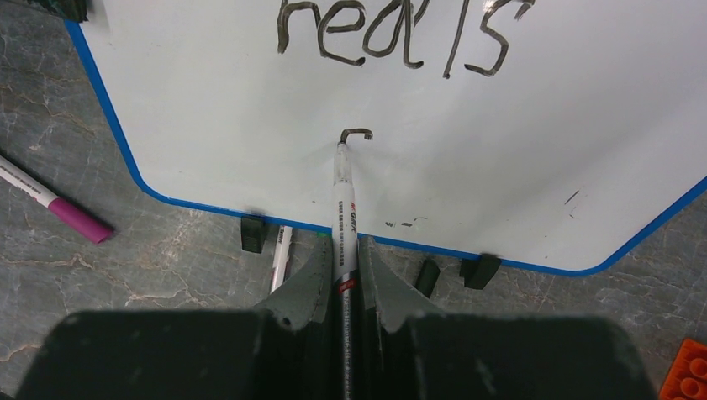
* **farther item, the surface at column 140, row 125 vs the surface at column 461, row 26:** surface at column 140, row 125
* **farther item, the surface at column 448, row 196 vs the surface at column 97, row 229:** surface at column 97, row 229
* **the surface at column 400, row 234 depth (from camera) (centimetres):** 23
* **the surface at column 448, row 196 to the surface at column 400, row 234 dist (centimetres):** 4
* **the surface at column 660, row 207 camera depth (centimetres):** 19
* **depth of the surface at column 285, row 182 (centimetres):** 21
* **the surface at column 285, row 182 ↔ the surface at column 140, row 125 distance (centimetres):** 8
